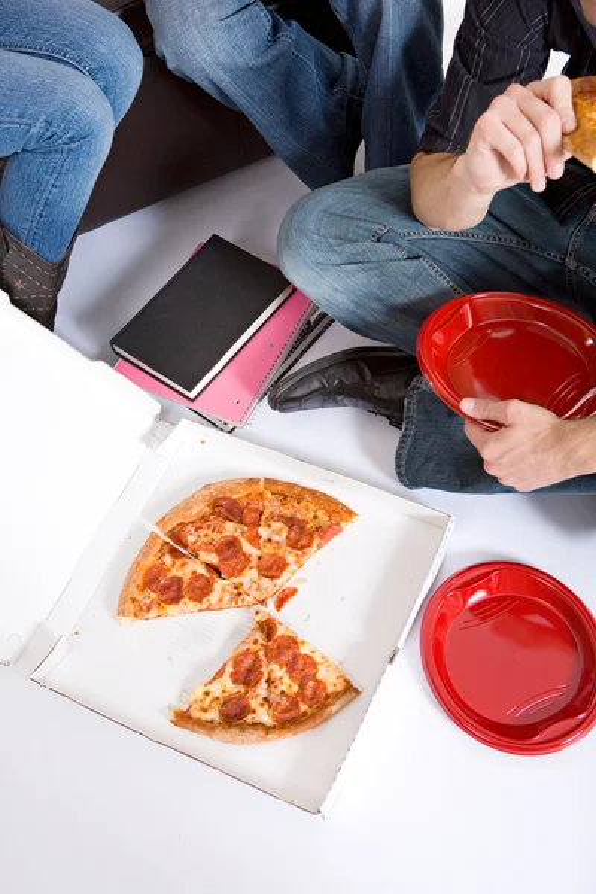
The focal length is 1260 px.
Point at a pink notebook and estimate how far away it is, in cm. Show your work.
Location: (240, 368)
Opposite edges: (178, 403), (313, 307)
Size in the image = √((313 - 178)² + (403 - 307)²) = 166 px
Real size ≈ 21.2 cm
Distance from the camera = focal length × real size / size in the image = 1260 × 21.2 / 166 = 160.9 cm
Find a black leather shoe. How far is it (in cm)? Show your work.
Location: (350, 383)
Opposite edges: (270, 392), (419, 373)
Size in the image = √((419 - 270)² + (392 - 373)²) = 150 px
Real size ≈ 19.1 cm
Distance from the camera = focal length × real size / size in the image = 1260 × 19.1 / 150 = 160.4 cm
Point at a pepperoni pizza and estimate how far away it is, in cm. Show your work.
Location: (228, 547)
Opposite edges: (121, 598), (335, 499)
Size in the image = √((335 - 121)² + (598 - 499)²) = 236 px
Real size ≈ 27.9 cm
Distance from the camera = focal length × real size / size in the image = 1260 × 27.9 / 236 = 149.0 cm
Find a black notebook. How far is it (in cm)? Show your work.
Location: (203, 316)
Opposite edges: (140, 368), (265, 262)
Size in the image = √((265 - 140)² + (368 - 262)²) = 164 px
Real size ≈ 21.2 cm
Distance from the camera = focal length × real size / size in the image = 1260 × 21.2 / 164 = 162.9 cm
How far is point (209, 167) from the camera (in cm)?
177.3
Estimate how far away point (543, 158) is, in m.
1.24
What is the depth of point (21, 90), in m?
1.44
